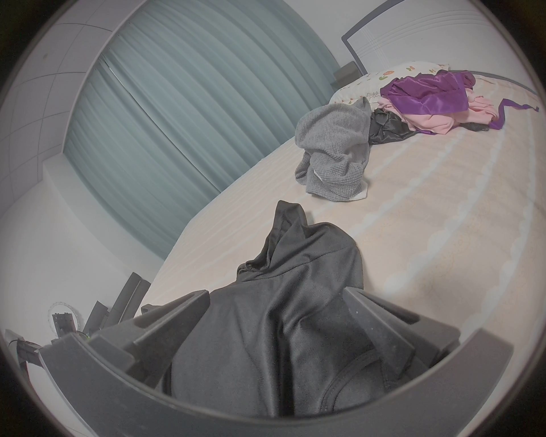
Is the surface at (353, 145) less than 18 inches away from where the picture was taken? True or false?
True.

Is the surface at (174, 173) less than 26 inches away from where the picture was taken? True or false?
False.

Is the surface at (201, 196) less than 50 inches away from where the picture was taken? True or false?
False.

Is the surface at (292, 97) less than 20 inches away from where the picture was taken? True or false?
False.

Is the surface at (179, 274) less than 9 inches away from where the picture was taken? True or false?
False.

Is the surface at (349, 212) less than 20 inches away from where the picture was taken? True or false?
True.

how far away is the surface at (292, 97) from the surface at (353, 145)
49.1 inches.

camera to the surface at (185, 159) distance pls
50.3 inches.

